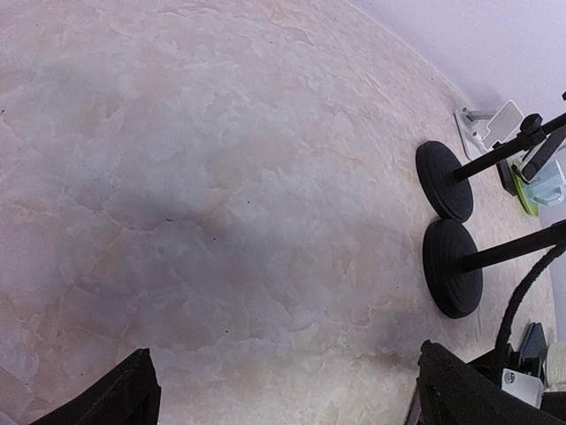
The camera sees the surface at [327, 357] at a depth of 19.9 cm.
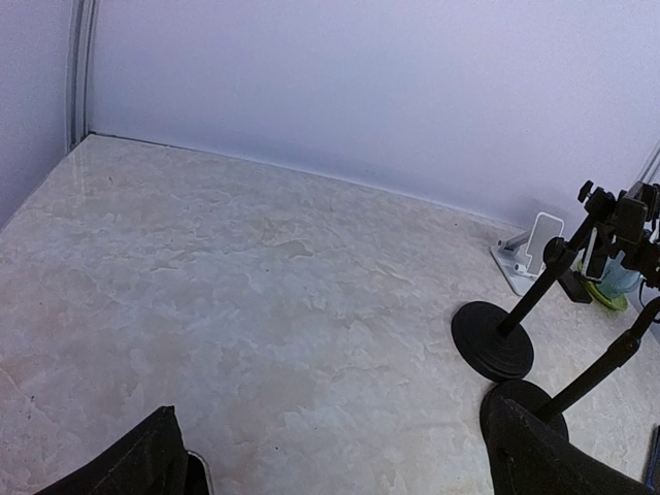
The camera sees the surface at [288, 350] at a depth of 30.2 cm.
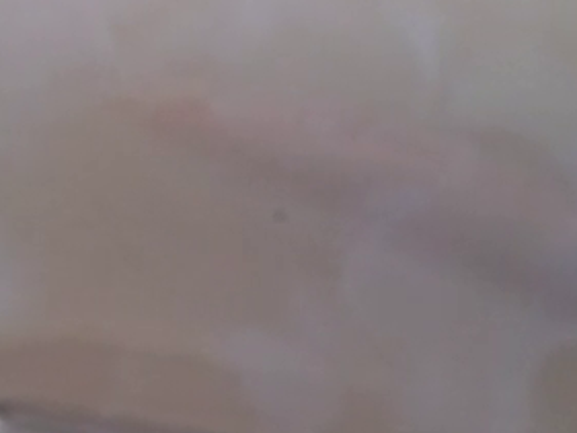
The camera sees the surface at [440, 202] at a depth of 10.2 cm.
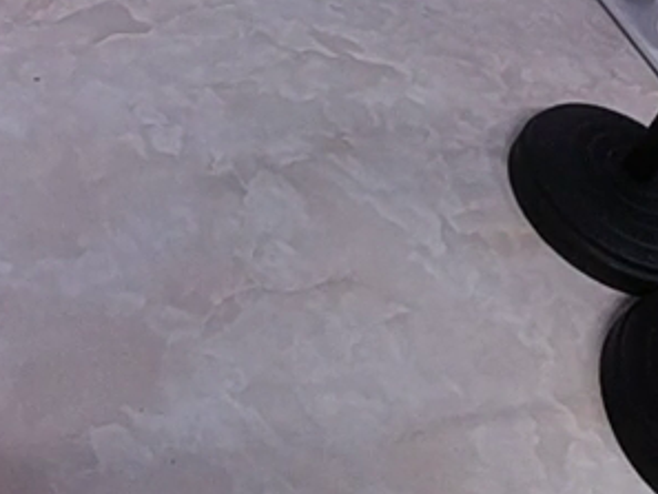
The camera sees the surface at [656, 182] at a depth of 34.8 cm.
